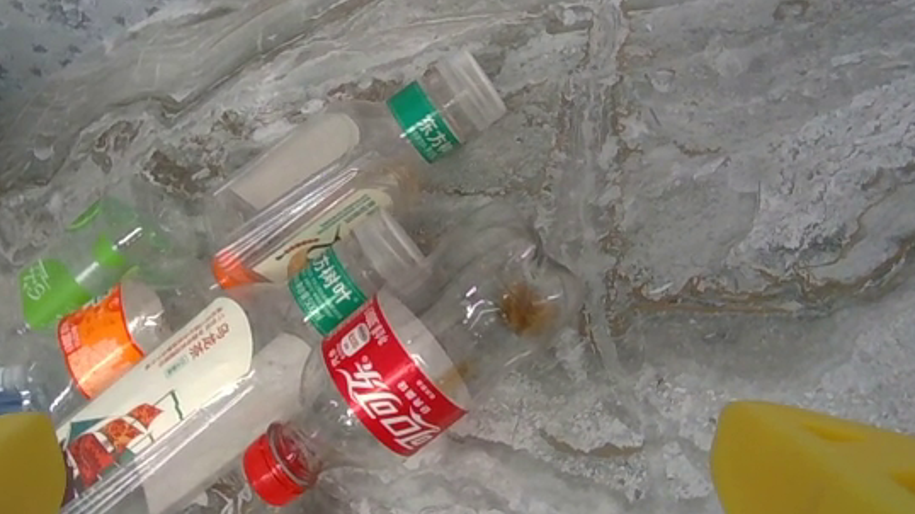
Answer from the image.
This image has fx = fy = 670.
Which gripper side, right or left, should face the orange label @ 99,349 for a sideways push, as the camera sees it?
=> Left
If the photo were flipped upside down, which of the green label @ 432,137 or the orange label @ 99,349 would end up nearer the bottom edge?
=> The green label
One person says the orange label @ 99,349 is left of the red label @ 386,390 in the camera view; another says right. Which word did the correct person use: right or left?
=> Left
